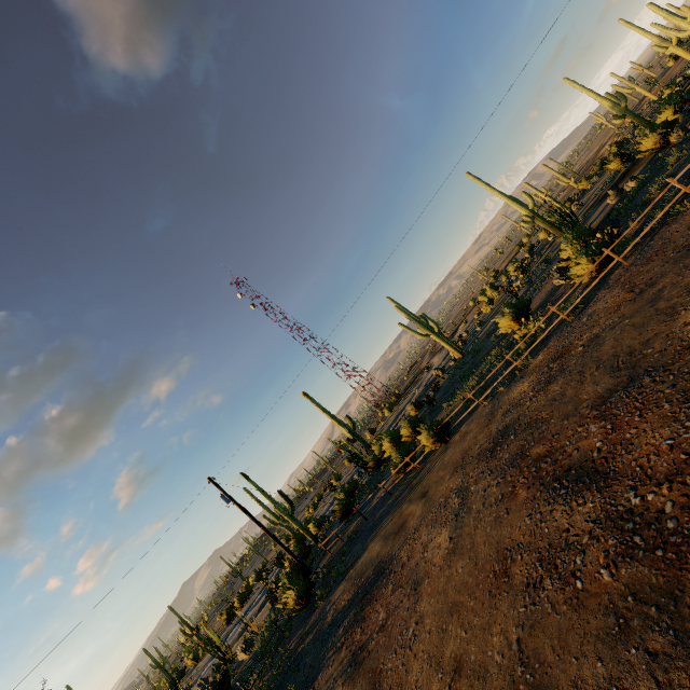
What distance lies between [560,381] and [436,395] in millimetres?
21803

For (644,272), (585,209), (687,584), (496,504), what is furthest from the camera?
(585,209)

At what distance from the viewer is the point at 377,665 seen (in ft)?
26.7

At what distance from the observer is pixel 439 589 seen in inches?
313

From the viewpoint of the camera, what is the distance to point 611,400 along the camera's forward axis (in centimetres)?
702

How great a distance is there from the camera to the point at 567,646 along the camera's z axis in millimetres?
4410

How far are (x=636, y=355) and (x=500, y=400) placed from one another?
6.98 m

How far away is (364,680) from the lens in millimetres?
8164

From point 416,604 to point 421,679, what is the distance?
2.05 meters

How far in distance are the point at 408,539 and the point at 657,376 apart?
9.24m

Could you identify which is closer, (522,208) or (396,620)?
(396,620)

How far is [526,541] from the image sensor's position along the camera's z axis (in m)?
6.42

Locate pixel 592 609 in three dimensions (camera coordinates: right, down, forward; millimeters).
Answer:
(3185, 3407, 4441)

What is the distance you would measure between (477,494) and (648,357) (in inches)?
210

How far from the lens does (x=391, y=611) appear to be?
30.7ft

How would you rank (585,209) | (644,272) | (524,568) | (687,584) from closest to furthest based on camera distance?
(687,584), (524,568), (644,272), (585,209)

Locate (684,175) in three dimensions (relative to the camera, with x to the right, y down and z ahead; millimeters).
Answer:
(13905, -6964, 14148)

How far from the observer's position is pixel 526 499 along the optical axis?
7281 mm

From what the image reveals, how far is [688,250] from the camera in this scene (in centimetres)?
888

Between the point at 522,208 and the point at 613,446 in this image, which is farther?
the point at 522,208

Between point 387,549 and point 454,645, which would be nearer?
point 454,645

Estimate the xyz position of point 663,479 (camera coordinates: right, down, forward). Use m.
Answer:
(4.48, 1.89, 4.85)

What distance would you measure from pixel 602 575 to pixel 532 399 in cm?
708
